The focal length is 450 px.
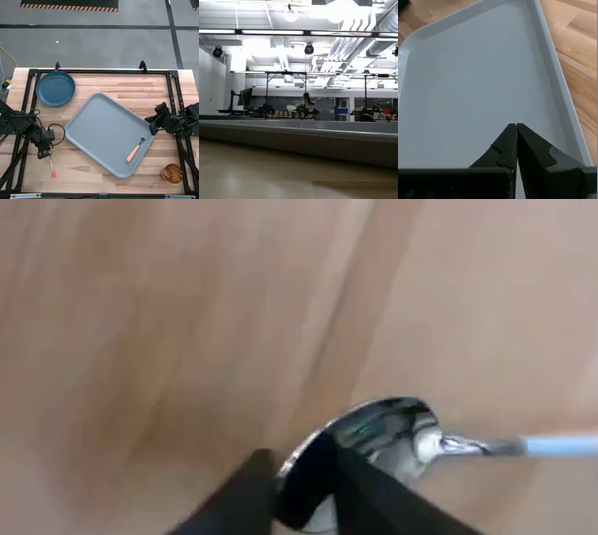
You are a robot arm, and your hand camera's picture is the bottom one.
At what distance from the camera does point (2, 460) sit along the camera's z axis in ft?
0.283

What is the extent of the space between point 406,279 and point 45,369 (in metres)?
0.086

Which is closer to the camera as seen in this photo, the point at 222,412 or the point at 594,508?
the point at 222,412

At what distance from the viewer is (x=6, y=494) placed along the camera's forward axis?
8.8 cm

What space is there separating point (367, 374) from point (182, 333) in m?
0.048

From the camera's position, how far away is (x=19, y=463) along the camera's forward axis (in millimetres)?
88

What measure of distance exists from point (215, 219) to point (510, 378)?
9.6 cm

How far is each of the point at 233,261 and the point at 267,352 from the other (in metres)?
0.022

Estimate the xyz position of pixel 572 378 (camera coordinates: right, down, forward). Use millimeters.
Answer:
(86, 4, 147)

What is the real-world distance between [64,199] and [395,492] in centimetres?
8.2

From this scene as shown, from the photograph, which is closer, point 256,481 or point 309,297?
point 256,481

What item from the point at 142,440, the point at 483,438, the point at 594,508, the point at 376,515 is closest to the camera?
the point at 376,515

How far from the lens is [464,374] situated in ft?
0.421

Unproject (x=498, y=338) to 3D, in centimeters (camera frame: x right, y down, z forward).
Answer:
(5.6, -0.8, 13.1)

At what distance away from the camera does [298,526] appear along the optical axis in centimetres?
10.8

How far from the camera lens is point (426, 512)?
7.2cm

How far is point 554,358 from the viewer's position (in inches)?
5.59

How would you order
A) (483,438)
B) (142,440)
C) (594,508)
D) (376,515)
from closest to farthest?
(376,515)
(142,440)
(483,438)
(594,508)

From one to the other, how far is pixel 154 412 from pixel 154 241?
0.037 m

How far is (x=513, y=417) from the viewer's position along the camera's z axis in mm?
139

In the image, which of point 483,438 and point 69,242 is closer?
point 69,242

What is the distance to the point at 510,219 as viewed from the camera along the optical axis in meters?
0.126

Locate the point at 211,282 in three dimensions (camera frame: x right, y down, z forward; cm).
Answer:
(-1.9, -1.8, 9.7)
